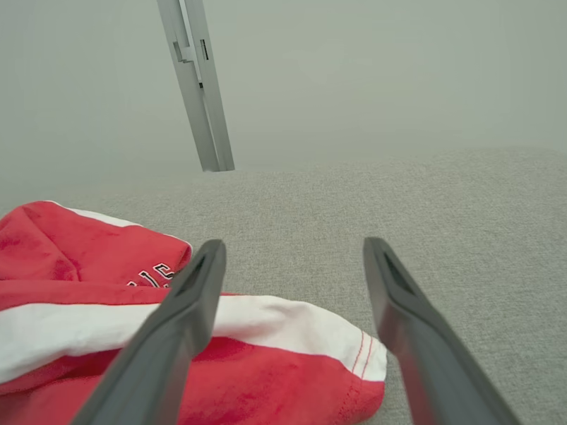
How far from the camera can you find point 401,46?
2.121 ft

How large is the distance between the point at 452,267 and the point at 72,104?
773 mm

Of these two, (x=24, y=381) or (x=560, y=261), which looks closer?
(x=24, y=381)

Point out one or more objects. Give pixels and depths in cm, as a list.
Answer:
- shorts (42,250): 23.8 cm

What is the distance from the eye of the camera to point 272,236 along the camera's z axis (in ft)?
0.997

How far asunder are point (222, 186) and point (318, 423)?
0.986 feet

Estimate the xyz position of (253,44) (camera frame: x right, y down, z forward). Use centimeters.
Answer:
(-5.6, -31.2, 64.8)

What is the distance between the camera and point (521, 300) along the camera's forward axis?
8.88 inches

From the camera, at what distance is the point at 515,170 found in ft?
1.271

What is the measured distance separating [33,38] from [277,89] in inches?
18.73

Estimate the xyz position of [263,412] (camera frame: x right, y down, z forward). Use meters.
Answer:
(-0.009, 0.096, 0.163)

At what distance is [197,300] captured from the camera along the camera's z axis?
3.27 inches

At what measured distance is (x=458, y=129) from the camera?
0.727m

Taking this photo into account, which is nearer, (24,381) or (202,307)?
(202,307)

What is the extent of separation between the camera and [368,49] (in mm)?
649

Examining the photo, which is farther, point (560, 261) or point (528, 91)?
point (528, 91)

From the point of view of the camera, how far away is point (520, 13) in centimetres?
61.6

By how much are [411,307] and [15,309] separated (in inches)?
7.44
